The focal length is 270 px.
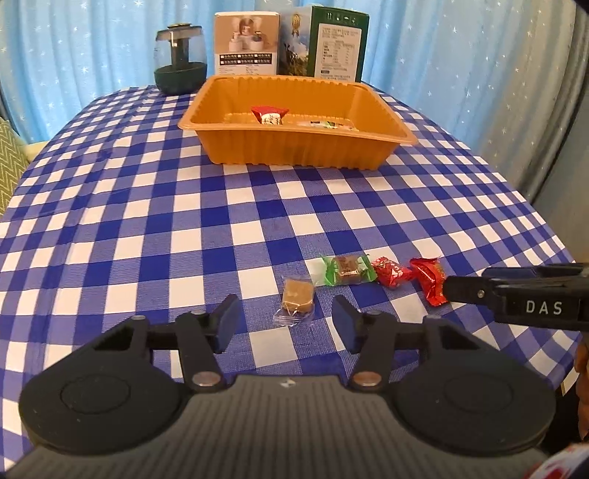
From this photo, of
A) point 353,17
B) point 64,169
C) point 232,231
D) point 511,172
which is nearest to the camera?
point 232,231

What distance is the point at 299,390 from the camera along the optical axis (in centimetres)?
5.7

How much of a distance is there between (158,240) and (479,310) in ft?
0.986

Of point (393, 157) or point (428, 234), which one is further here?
point (393, 157)

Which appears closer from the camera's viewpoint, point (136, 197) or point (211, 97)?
point (136, 197)

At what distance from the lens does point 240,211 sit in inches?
10.45

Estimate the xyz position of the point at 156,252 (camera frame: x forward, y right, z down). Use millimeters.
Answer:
(222, -115, 17)

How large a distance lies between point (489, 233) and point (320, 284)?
0.234 m

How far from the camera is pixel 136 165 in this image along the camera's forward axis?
314 millimetres

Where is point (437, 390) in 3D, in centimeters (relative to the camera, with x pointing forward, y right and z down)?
(5.0, 3.6, 3.7)

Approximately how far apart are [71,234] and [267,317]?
0.730 ft

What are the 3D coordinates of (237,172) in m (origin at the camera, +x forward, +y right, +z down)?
(0.311, -0.057, -0.070)

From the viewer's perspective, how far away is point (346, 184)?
311 millimetres

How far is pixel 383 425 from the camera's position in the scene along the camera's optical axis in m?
0.044

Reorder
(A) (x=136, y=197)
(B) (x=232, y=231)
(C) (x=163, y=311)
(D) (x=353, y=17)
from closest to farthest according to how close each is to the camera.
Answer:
(C) (x=163, y=311) < (B) (x=232, y=231) < (A) (x=136, y=197) < (D) (x=353, y=17)

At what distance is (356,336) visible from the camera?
8.9 cm

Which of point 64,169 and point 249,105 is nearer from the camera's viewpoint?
point 64,169

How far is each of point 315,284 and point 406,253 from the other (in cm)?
9.8

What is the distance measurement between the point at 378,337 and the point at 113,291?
0.664 feet

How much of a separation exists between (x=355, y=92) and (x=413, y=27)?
1.794 ft

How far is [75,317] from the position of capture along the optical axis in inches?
6.47

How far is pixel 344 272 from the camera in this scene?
205 millimetres

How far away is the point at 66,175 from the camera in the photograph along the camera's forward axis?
29.4 centimetres
